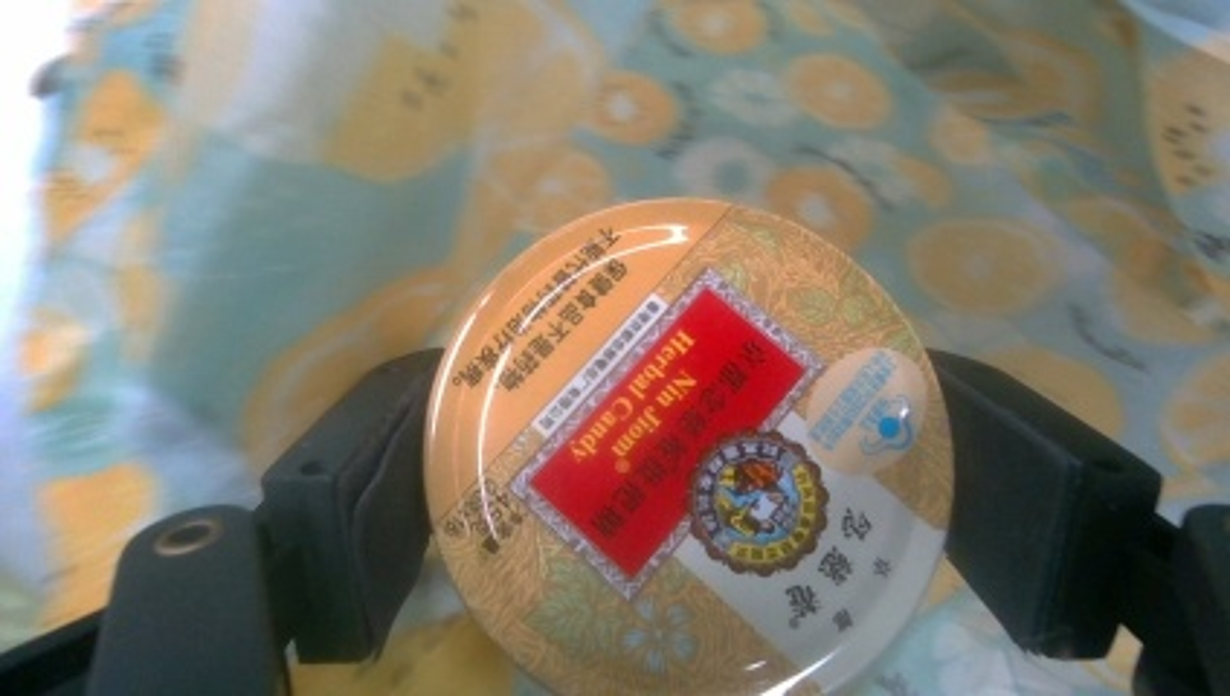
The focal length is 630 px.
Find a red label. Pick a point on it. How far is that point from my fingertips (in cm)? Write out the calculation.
Where the fingertips would meet: pixel (668, 390), depth ≈ 11.4 cm
Red label: pixel (715, 375), depth ≈ 7.5 cm
Forward = object depth − fingertip depth = 7.5 − 11.4 = -3.9 cm
Right of the fingertips ≈ 0.2 cm
Down from the fingertips ≈ -0.4 cm
Total distance = √(forward² + right² + down²) = √((-3.9)² + 0.2² + (-0.4)²) = 3.9 cm
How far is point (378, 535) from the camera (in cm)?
6.6
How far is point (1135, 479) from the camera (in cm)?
6.2
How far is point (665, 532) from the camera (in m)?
0.070
